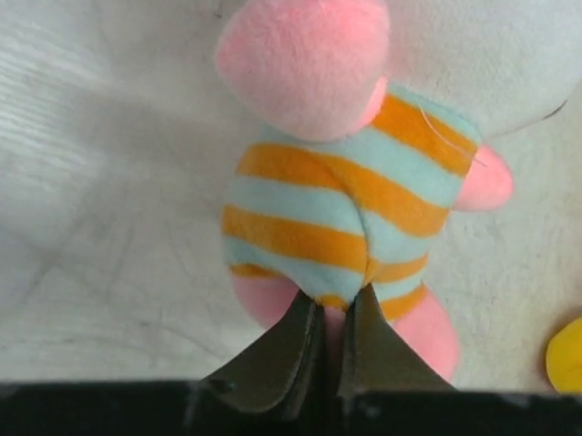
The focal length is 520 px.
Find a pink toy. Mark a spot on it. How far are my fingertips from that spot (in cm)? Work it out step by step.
Where the fingertips would meet: at (345, 287), depth ≈ 14.9 cm
Pink toy: at (408, 32), depth ≈ 11.0 cm
Forward = object depth - fingertip depth = 11.0 - 14.9 = -3.9 cm
Right of the fingertips ≈ 1.5 cm
Down from the fingertips ≈ -5.8 cm
Distance = √(forward² + right² + down²) = √((-3.9)² + 1.5² + (-5.8)²) = 7.1 cm
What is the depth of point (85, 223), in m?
0.215
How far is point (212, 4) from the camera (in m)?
0.236
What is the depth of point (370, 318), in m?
0.108
